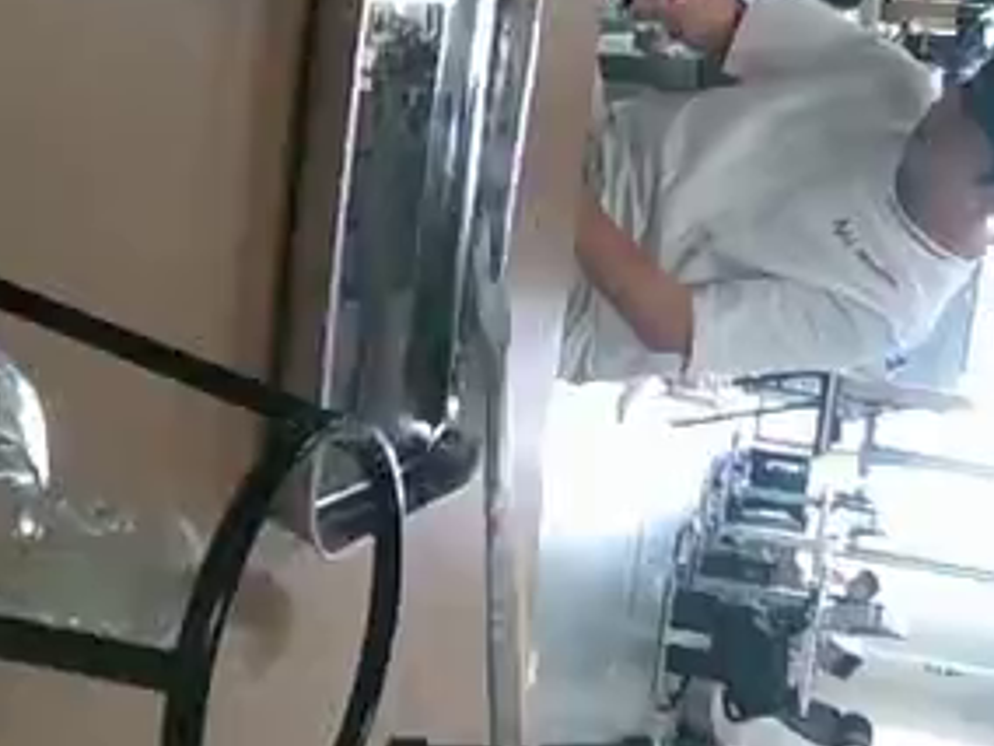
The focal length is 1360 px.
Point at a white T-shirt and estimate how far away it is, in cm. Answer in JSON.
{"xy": [754, 183], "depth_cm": 162.0}
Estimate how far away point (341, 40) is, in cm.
45.1
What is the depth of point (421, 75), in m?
0.563
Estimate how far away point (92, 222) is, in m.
0.354
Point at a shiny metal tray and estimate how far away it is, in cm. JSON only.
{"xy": [428, 1], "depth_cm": 55.9}
